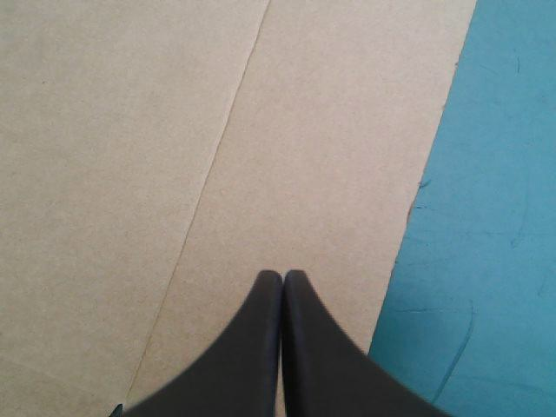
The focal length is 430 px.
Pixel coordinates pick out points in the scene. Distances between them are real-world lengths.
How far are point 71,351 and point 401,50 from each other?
215 mm

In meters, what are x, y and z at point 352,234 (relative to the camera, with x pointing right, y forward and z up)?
(0.035, 0.200, -0.021)

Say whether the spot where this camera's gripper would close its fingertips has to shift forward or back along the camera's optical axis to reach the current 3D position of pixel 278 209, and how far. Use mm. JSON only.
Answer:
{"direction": "forward", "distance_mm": 84}

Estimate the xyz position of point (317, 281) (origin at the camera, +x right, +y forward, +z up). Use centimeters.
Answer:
(1.9, 19.9, -4.3)

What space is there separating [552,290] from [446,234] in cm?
4.9

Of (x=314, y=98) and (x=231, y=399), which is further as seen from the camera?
(x=314, y=98)

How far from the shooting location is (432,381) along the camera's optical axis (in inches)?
7.40

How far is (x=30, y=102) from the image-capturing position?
0.229m

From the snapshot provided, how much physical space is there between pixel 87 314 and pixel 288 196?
11.3 cm

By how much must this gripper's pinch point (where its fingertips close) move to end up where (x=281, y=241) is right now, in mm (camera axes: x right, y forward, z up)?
(1, 81, 7)

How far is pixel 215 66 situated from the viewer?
220 millimetres

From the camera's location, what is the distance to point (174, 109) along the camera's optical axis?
0.219 metres

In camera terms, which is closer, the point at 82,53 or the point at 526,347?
the point at 526,347

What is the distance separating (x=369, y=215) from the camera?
0.201 m

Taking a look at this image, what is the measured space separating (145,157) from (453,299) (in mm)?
160

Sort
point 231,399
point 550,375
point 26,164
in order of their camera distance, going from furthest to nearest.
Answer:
point 26,164 > point 550,375 > point 231,399

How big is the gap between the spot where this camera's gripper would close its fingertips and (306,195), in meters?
0.089

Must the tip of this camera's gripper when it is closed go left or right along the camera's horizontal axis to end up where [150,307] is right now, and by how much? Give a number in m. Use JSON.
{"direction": "left", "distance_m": 0.062}

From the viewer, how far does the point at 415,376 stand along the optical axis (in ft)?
0.620

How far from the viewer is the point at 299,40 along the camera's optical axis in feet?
0.711

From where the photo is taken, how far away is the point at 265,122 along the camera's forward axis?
21.3cm

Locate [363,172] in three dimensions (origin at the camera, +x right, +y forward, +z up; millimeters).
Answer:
(41, 204, 8)

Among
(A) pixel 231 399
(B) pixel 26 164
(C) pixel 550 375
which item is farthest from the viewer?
(B) pixel 26 164

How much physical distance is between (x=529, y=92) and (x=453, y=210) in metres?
0.065

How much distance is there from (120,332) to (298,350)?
0.505ft

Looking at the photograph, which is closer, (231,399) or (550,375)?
(231,399)

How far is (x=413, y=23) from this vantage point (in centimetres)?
21.1
